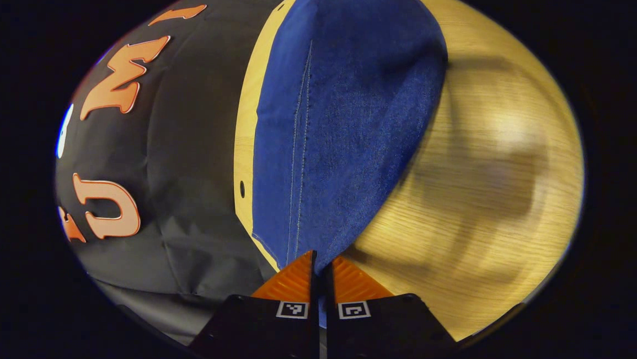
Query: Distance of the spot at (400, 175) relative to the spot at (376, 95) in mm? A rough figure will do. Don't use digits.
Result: sixty-one millimetres
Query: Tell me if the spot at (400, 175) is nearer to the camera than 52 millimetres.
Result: nope
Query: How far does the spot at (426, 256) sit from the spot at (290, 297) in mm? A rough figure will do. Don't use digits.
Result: eighty-six millimetres
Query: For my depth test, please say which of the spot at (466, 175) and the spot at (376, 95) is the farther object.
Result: the spot at (376, 95)
